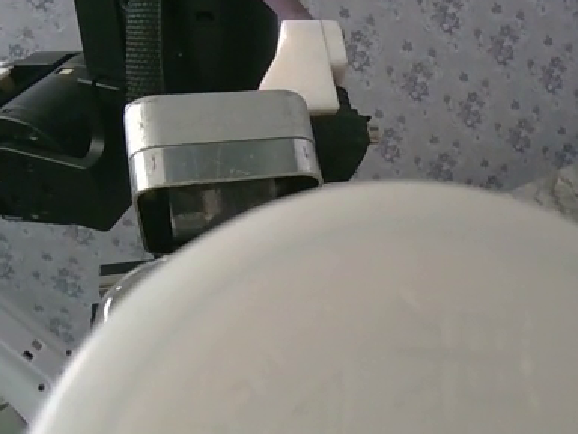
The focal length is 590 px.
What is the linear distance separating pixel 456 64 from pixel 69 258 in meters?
0.551

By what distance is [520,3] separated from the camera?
697mm

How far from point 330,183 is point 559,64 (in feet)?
2.322

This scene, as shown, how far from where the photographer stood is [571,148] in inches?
31.48

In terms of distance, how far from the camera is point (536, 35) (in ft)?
2.357

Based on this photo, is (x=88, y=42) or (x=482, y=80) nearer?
(x=88, y=42)

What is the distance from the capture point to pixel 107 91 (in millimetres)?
242

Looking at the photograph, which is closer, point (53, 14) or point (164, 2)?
point (164, 2)

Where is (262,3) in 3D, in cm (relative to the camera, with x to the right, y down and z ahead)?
(-0.8, -7.0, 20.0)

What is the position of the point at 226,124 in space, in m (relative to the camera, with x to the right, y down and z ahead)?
(-0.014, -0.021, 0.136)

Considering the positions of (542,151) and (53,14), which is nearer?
(53,14)

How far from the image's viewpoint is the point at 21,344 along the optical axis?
45.4 centimetres

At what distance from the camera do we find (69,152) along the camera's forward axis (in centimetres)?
25.2

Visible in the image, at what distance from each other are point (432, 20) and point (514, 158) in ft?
0.757

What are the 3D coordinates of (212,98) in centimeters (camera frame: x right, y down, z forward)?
(-1.7, -2.7, 13.9)

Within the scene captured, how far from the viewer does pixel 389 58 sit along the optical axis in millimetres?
712

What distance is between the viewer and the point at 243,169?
5.20 inches

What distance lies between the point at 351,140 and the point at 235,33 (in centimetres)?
7.9

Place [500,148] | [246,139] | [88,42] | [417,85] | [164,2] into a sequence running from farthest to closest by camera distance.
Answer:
[500,148], [417,85], [88,42], [164,2], [246,139]

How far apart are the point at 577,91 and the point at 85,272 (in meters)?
0.696

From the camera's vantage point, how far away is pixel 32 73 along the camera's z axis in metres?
0.284

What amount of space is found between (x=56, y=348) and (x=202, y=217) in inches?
14.89

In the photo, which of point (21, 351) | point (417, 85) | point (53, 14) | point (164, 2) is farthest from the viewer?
point (417, 85)
